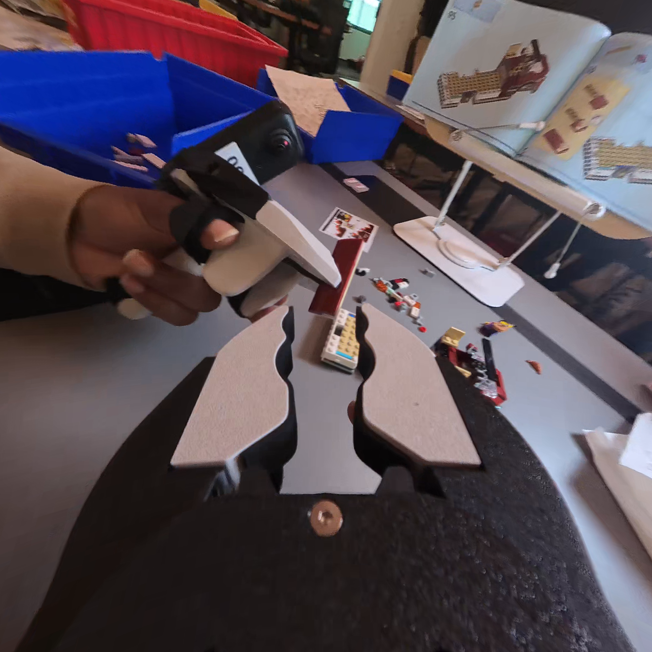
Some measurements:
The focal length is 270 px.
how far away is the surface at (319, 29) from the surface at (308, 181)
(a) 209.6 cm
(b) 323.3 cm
b

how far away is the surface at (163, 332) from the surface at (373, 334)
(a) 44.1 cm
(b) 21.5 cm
b

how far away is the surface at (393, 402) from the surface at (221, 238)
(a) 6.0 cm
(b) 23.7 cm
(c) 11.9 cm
c

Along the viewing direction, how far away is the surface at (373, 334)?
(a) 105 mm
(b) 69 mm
a

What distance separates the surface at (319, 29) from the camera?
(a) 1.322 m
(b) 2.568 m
b

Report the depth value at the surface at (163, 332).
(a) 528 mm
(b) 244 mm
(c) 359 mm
b

